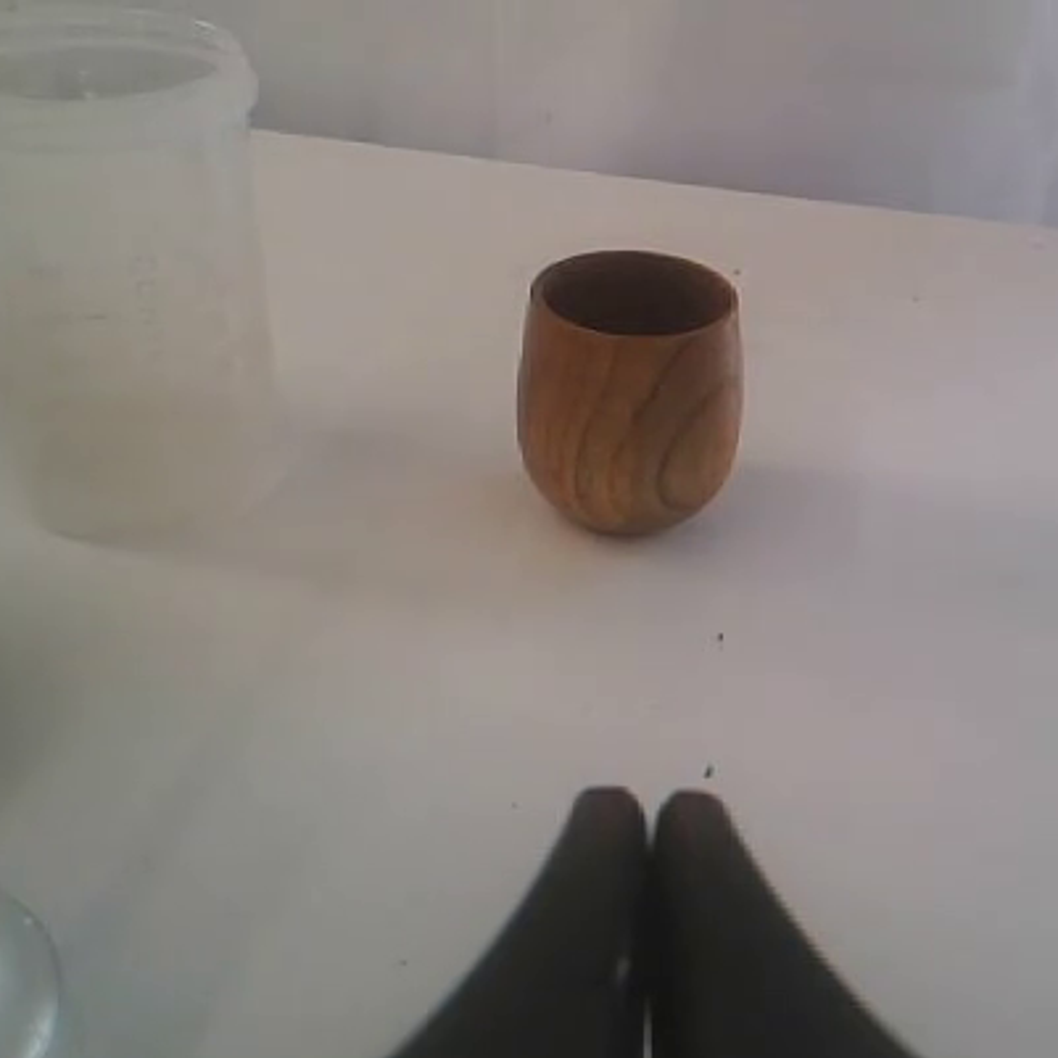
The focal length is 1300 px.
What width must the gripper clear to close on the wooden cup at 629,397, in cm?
7.1 centimetres
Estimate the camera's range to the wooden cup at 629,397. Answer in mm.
396 millimetres
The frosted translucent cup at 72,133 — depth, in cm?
34.5 centimetres
